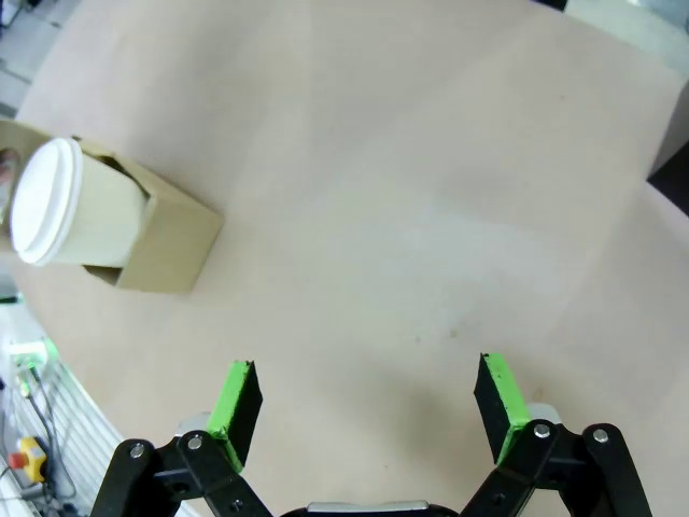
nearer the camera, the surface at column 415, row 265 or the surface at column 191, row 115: surface at column 415, row 265
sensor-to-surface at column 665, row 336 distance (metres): 0.22
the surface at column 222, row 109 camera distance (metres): 0.37
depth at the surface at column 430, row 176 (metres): 0.29
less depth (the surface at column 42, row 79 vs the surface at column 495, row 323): surface at column 495, row 323
